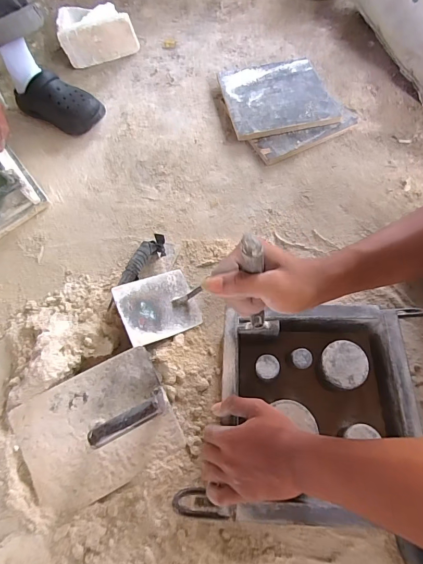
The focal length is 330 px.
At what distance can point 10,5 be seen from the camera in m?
0.587

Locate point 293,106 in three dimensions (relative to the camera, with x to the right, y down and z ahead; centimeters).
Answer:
(19.7, -42.4, 73.6)

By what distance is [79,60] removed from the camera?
0.856m

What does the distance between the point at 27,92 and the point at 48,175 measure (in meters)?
0.225

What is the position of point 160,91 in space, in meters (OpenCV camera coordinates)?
(-0.133, -0.501, 0.822)

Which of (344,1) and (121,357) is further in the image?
(344,1)

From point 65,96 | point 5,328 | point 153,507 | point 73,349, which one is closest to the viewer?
point 153,507

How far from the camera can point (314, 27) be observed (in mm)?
867

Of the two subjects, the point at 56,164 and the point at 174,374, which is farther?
the point at 56,164

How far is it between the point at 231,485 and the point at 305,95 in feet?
2.564

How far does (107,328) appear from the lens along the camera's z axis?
1.909 ft

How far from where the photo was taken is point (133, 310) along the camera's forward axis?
1.856ft

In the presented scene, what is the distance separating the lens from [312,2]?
930 millimetres

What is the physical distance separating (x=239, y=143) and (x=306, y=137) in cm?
15.4

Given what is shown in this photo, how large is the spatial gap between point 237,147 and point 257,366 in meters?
0.509

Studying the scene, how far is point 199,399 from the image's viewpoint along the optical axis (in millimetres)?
561

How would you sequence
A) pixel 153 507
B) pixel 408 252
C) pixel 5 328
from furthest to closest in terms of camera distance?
pixel 5 328
pixel 153 507
pixel 408 252

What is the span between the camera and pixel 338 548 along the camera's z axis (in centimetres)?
48.0

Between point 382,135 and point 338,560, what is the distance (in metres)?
0.777

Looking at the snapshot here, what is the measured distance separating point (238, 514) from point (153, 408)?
0.160 metres

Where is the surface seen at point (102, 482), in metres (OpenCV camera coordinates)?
(-0.151, 0.277, 0.526)

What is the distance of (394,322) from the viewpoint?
0.445m

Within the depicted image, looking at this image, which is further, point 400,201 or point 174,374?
point 400,201
